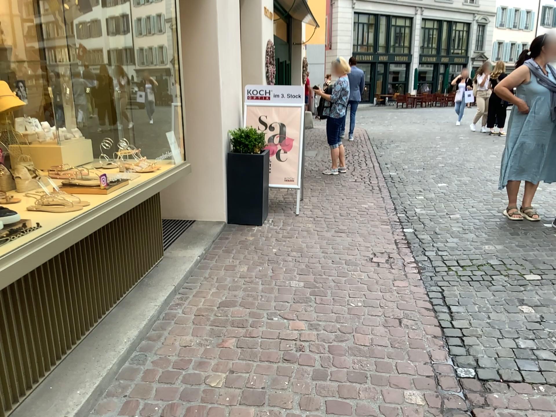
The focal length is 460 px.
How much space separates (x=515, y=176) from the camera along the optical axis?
14.3 ft

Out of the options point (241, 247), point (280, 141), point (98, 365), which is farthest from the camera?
point (280, 141)

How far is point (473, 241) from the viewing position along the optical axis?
404cm

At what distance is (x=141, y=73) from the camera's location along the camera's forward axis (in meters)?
4.27

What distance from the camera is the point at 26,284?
1.95 meters

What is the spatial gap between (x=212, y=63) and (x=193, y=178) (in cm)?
108

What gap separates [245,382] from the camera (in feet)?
7.22

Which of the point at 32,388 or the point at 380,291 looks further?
the point at 380,291

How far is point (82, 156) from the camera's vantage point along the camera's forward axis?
3.06 metres

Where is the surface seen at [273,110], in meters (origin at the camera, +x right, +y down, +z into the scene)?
(0.00, -1.05, 4.93)

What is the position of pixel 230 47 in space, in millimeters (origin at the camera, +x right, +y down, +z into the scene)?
(-412, -1537, 4398)

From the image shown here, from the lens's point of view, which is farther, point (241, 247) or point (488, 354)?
point (241, 247)

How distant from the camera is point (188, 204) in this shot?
4480mm

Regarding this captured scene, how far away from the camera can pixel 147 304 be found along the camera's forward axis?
278cm

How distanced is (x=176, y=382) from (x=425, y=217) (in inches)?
132

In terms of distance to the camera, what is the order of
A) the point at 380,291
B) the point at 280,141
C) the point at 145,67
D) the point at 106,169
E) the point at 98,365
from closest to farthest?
the point at 98,365, the point at 106,169, the point at 380,291, the point at 145,67, the point at 280,141

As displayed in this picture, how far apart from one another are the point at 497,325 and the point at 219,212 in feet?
8.60

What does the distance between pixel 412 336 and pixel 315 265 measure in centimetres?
112

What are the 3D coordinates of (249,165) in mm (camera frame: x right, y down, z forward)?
(-224, -415, 4379)

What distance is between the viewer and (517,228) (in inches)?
169

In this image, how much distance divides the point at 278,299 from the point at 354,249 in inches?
44.3

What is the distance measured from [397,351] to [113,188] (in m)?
1.73

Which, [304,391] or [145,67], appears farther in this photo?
[145,67]
